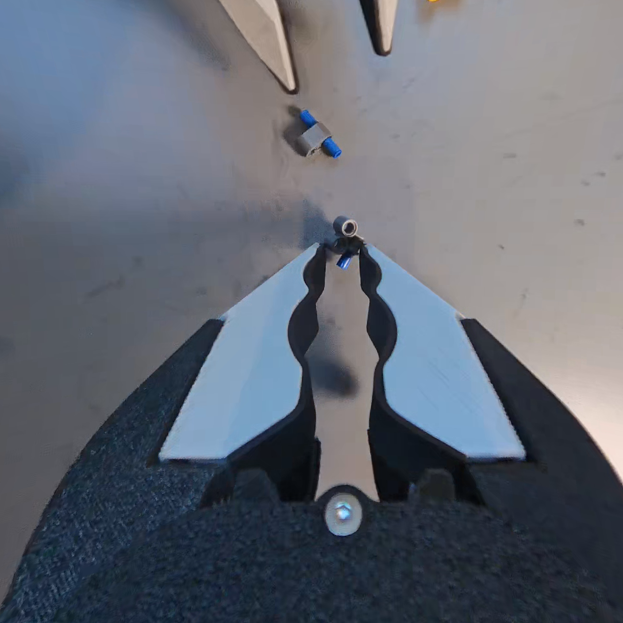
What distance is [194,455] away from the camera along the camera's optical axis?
6.8 centimetres

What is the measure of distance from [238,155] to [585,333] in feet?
0.597

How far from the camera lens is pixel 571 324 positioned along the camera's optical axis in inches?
6.26

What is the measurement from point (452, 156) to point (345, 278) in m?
0.078

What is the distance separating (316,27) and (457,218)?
11.0cm

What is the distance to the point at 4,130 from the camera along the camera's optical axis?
6.13 inches

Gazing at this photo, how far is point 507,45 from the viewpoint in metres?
0.155

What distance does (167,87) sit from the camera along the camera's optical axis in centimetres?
15.5

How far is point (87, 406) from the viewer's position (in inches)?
6.26

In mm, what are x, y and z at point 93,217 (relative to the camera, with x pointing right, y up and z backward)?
(-90, 41, -157)

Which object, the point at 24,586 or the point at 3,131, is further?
the point at 3,131

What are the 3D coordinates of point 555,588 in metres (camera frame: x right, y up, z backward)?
(0.031, -0.034, -0.045)

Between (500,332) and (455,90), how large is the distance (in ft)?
0.384

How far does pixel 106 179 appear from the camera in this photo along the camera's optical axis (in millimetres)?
157

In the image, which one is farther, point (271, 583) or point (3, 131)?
point (3, 131)

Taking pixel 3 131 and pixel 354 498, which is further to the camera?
pixel 3 131

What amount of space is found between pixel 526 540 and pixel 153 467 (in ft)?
0.194

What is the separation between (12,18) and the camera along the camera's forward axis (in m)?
0.154

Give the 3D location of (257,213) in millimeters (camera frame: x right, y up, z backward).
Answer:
(-23, 44, -157)

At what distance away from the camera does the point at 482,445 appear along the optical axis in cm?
6.4

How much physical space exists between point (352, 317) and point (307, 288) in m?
0.057
